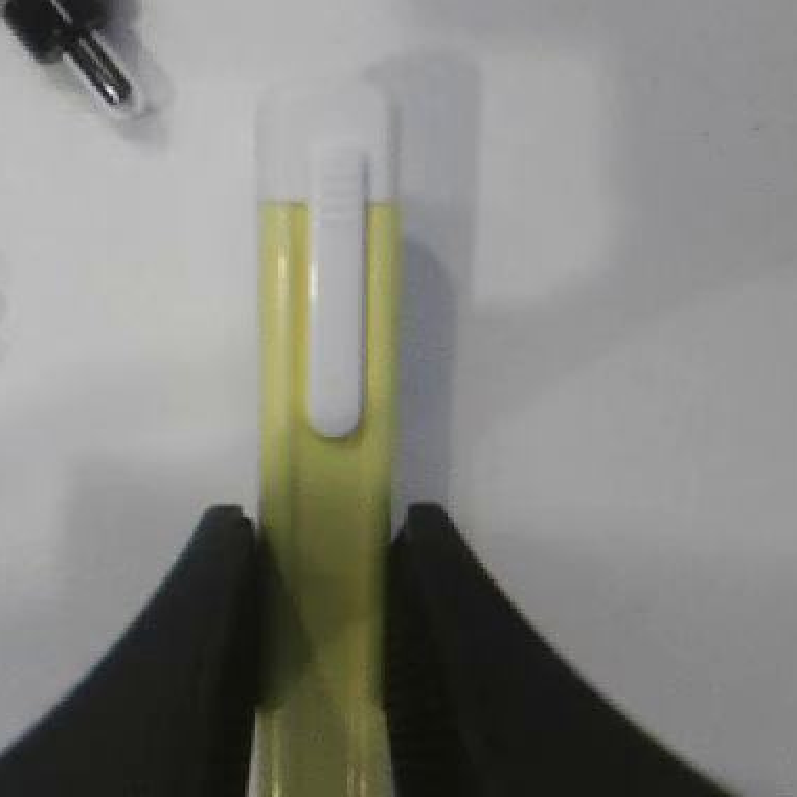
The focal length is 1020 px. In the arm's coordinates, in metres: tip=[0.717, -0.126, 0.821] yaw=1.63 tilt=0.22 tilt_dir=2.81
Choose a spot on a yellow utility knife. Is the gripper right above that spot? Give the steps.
Yellow utility knife: at (325, 553)
Where the gripper would land: (318, 538)
Offset right in the image ~ -0.001 m
Offset up in the image ~ 0.003 m
Image right, in the arm's axes = (cos(yaw), sin(yaw)) = (cos(1.63), sin(1.63)) = (-0.059, 0.998)
Image up, in the arm's axes = (-sin(yaw), cos(yaw)) = (-0.998, -0.059)
Move = offset right * image right + offset up * image up = -0.001 * (-0.059, 0.998) + 0.003 * (-0.998, -0.059) = (-0.003, -0.001) m
New position = tip + move = (0.717, -0.126) + (-0.003, -0.001) = (0.714, -0.127) m
Distance to move = sqrt((-0.003)**2 + (-0.001)**2) = 0.003 m
Lined up (within 0.02 m)? 0.003 < 0.02, so yes
